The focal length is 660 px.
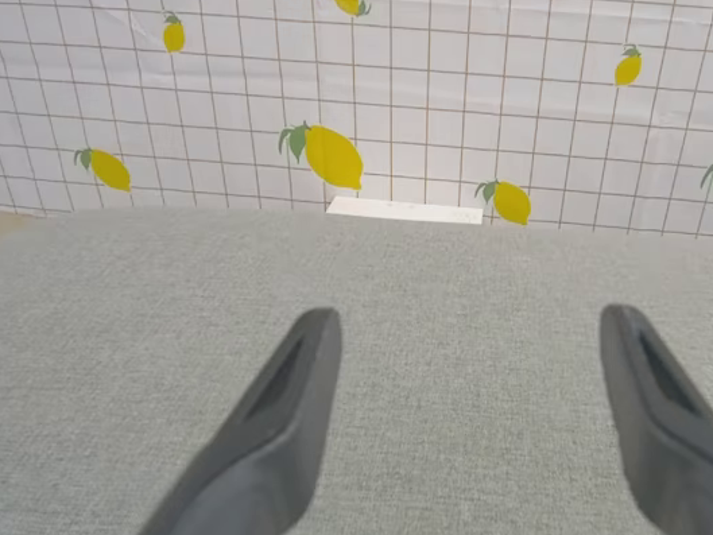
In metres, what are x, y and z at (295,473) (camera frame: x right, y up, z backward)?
(-0.007, -0.025, -0.081)

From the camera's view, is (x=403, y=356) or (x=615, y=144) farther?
(x=615, y=144)

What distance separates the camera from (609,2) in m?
0.758

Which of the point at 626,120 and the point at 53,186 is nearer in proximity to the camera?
the point at 626,120

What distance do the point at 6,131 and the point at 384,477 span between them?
0.970 metres

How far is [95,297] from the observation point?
1.137ft

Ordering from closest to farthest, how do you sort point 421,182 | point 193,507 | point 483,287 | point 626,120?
point 193,507
point 483,287
point 626,120
point 421,182

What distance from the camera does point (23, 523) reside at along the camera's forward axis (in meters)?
0.224

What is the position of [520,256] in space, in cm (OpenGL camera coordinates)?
(9.2, 0.7, -36.1)

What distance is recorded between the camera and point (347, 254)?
37.0cm

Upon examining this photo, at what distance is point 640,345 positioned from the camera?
0.089 m

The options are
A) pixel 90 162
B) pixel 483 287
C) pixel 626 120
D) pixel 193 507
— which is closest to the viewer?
pixel 193 507

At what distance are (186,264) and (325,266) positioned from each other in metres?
0.076

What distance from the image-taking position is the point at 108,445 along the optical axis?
25.1 cm

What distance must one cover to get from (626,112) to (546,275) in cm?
57.1

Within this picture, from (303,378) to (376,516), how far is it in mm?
141

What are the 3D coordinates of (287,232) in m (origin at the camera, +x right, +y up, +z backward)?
(-0.040, 0.022, -0.401)

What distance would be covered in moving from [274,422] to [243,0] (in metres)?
0.853

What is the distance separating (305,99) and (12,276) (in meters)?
0.576

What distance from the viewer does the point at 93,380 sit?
0.935 ft

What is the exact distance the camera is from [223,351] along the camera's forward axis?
29.6 centimetres

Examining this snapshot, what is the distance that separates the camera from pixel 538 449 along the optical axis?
231 mm

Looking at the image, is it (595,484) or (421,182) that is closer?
(595,484)
